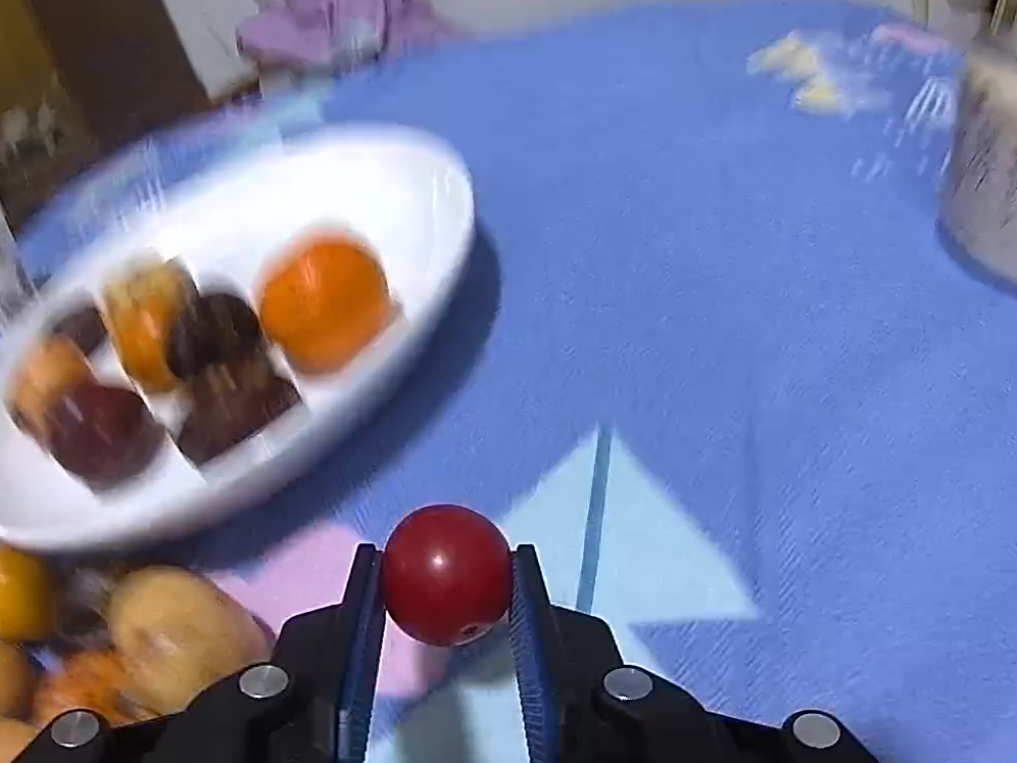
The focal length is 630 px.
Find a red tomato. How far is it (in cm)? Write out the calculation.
Position in the image: (446, 564)
Opposite edges: (446, 505), (446, 646)
Size in pixels = 646 − 505 = 141 px
True size ≈ 2.7 cm
Depth = focal length × true size ÷ size in pixels = 630 × 2.7 ÷ 141 = 12.1 cm
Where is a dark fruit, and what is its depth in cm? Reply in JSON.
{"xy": [106, 434], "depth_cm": 19.3}
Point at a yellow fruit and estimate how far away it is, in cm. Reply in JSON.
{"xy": [10, 586], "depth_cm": 16.6}
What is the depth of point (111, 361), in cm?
28.4
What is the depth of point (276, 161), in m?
0.326
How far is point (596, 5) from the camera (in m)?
1.082
